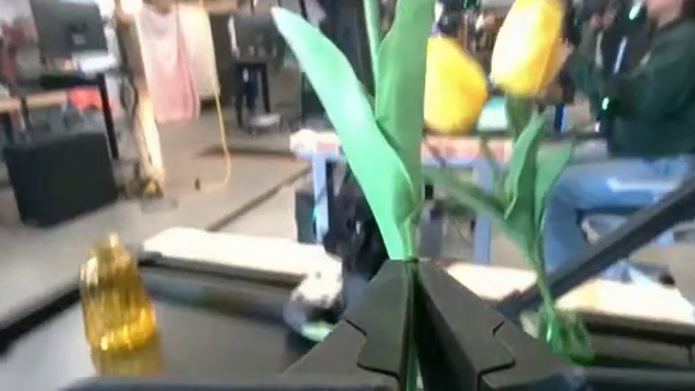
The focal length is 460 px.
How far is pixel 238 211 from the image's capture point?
11.170 ft

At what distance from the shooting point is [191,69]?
5.017 metres

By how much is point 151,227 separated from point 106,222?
0.367 m

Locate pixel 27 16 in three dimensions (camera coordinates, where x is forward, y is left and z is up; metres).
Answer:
(3.683, 2.477, 1.391)

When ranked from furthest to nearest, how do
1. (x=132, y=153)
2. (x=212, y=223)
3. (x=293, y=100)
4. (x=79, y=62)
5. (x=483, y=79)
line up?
(x=293, y=100) > (x=132, y=153) > (x=79, y=62) > (x=212, y=223) > (x=483, y=79)

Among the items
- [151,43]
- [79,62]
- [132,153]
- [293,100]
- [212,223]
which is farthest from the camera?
[293,100]

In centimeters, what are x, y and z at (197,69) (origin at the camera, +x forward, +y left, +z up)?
(503.4, 161.2, 135.2)

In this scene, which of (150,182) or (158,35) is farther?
(158,35)

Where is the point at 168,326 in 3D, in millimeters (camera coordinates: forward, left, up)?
(517, 199, -147)

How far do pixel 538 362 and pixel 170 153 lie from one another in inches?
213.87

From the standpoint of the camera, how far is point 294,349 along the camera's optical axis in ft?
1.540

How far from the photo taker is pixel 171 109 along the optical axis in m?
4.959

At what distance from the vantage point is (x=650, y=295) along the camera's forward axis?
512mm

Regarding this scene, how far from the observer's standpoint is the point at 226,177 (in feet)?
13.936

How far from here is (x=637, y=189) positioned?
159.8 centimetres

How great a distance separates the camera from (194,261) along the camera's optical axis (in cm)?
63.9

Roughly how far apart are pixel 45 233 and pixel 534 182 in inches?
138.00

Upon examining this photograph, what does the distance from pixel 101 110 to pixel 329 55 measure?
172.31 inches

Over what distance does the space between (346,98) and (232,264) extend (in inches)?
21.70

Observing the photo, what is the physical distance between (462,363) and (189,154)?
530.6 centimetres

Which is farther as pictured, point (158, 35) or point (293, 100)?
point (293, 100)

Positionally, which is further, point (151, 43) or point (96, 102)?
point (151, 43)

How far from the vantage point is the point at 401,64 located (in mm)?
114
